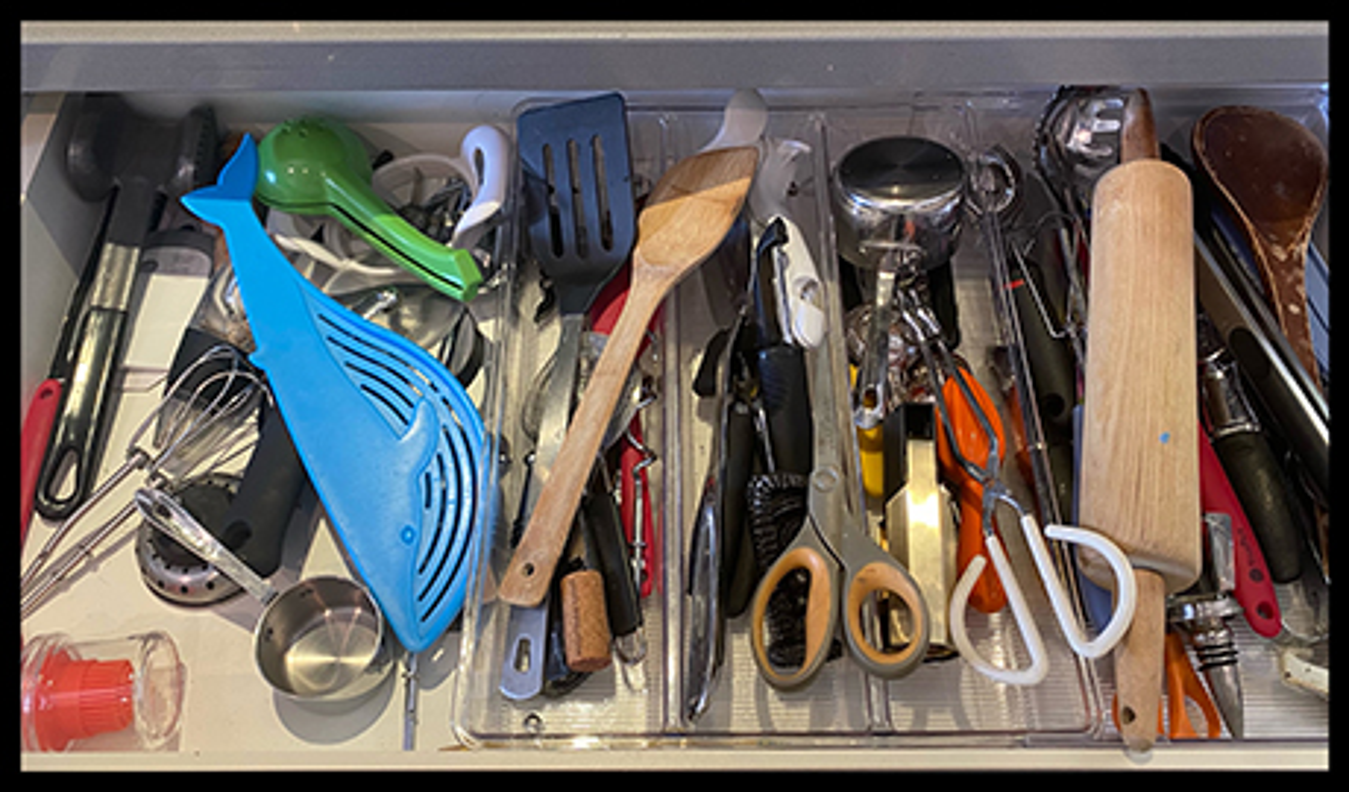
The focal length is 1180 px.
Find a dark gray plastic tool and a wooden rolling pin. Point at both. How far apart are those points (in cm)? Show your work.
Dark gray plastic tool: pixel (579, 271), depth ≈ 70.8 cm
Wooden rolling pin: pixel (1145, 403), depth ≈ 59.2 cm
Difference in the image plane ≈ 30.4 cm
Depth difference = 70.8 - 59.2 = 11.6 cm
Straight-line distance = sqrt(difference in the image plane^2 + depth difference^2) = sqrt(30.4^2 + 11.6^2) = 32.5 cm
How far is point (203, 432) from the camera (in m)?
0.702
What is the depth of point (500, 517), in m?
0.639
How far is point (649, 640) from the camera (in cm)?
64.0
